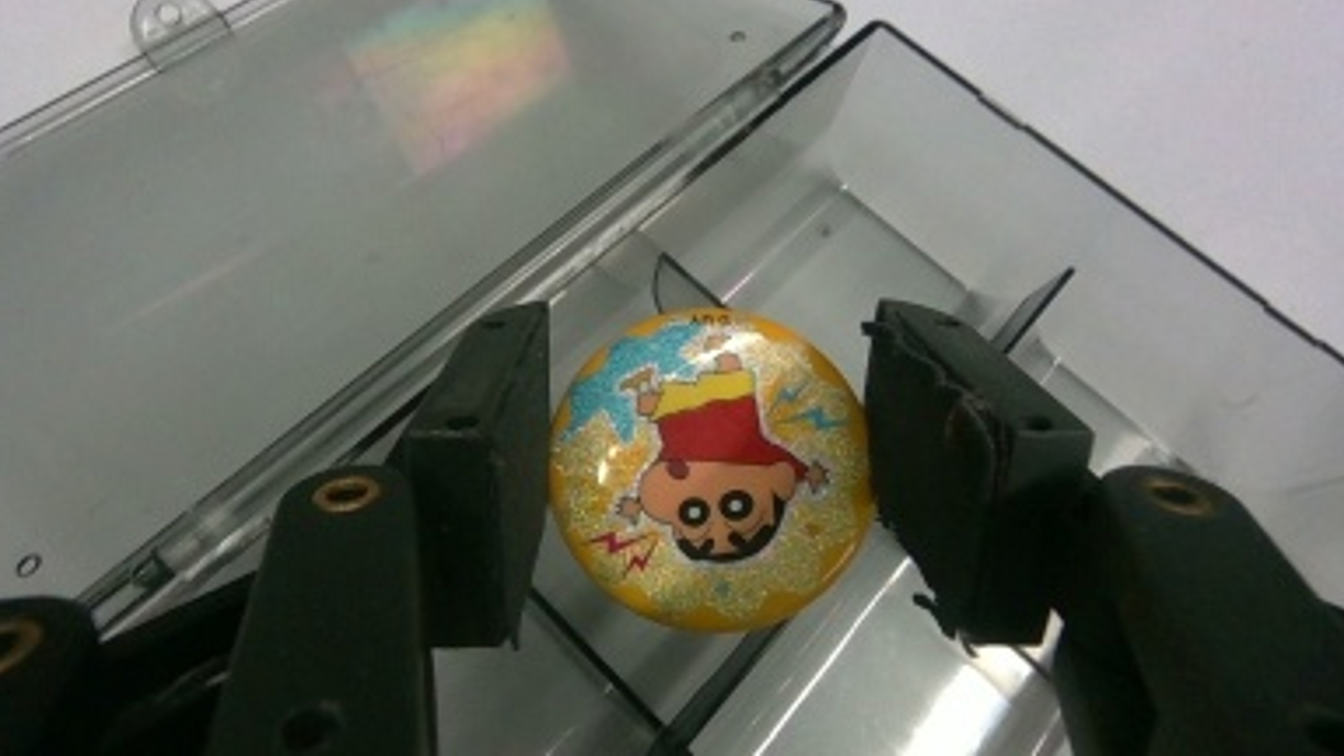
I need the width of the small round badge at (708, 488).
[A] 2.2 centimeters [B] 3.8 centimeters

[B] 3.8 centimeters

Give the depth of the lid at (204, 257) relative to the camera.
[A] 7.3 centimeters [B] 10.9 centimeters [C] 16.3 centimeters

[C] 16.3 centimeters

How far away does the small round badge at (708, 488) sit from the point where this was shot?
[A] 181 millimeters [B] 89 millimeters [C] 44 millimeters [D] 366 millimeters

[B] 89 millimeters

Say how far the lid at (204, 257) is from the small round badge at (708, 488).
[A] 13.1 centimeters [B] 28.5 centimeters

[A] 13.1 centimeters

